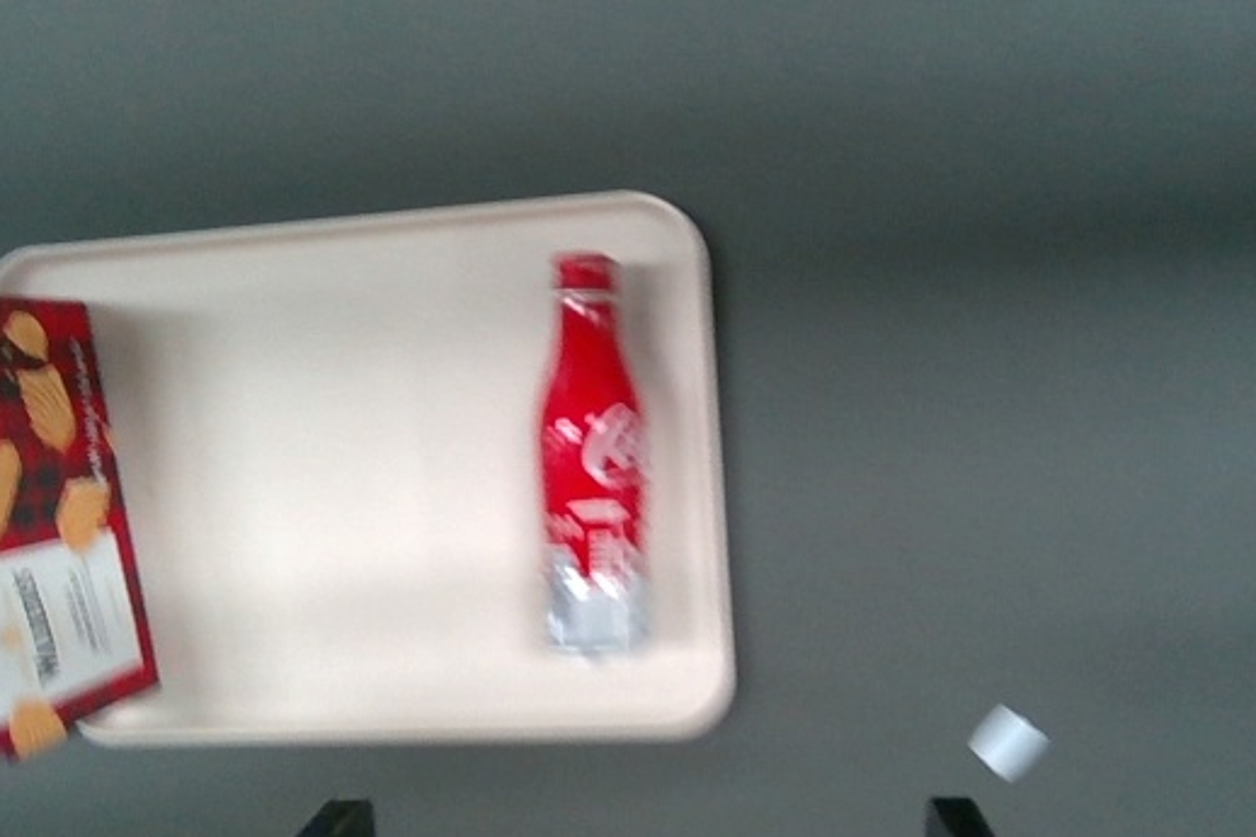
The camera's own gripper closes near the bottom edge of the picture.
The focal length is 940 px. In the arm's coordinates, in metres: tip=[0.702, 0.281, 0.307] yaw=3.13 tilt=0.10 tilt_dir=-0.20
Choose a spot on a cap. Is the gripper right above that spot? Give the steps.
Cap: pixel (578, 270)
Spot straight below the gripper: (747, 533)
Gap right in the image ≈ -0.076 m
Gap up in the image ≈ 0.128 m
Image right, in the arm's axes = (cos(yaw), sin(yaw)) = (cos(3.13), sin(3.13)) = (-1.000, 0.012)
Image up, in the arm's axes = (-sin(yaw), cos(yaw)) = (-0.012, -1.000)
Move = gap right · image right + gap up · image up = -0.076 · (-1.000, 0.012) + 0.128 · (-0.012, -1.000) = (0.074, -0.129) m
Target = tip + move = (0.702, 0.281) + (0.074, -0.129) = (0.776, 0.152) m
Distance to move = √(0.074² + (-0.129)²) = 0.149 m
Lined up (within 0.02 m)? 0.149 ≥ 0.02, so no
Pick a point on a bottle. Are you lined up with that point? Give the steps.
Bottle: pixel (595, 423)
Spot straight below the gripper: (747, 533)
Gap right in the image ≈ -0.069 m
Gap up in the image ≈ 0.056 m
Image right, in the arm's axes = (cos(yaw), sin(yaw)) = (cos(3.13), sin(3.13)) = (-1.000, 0.012)
Image up, in the arm's axes = (-sin(yaw), cos(yaw)) = (-0.012, -1.000)
Move = gap right · image right + gap up · image up = -0.069 · (-1.000, 0.012) + 0.056 · (-0.012, -1.000) = (0.068, -0.057) m
Target = tip + move = (0.702, 0.281) + (0.068, -0.057) = (0.770, 0.224) m
Distance to move = √(0.068² + (-0.057)²) = 0.089 m
Lined up (within 0.02 m)? 0.089 ≥ 0.02, so no
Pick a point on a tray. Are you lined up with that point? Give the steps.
Tray: pixel (318, 379)
Spot straight below the gripper: (747, 533)
Gap right in the image ≈ -0.220 m
Gap up in the image ≈ 0.081 m
Image right, in the arm's axes = (cos(yaw), sin(yaw)) = (cos(3.13), sin(3.13)) = (-1.000, 0.012)
Image up, in the arm's axes = (-sin(yaw), cos(yaw)) = (-0.012, -1.000)
Move = gap right · image right + gap up · image up = -0.220 · (-1.000, 0.012) + 0.081 · (-0.012, -1.000) = (0.219, -0.084) m
Target = tip + move = (0.702, 0.281) + (0.219, -0.084) = (0.921, 0.197) m
Distance to move = √(0.219² + (-0.084)²) = 0.235 m
Lined up (within 0.02 m)? 0.235 ≥ 0.02, so no
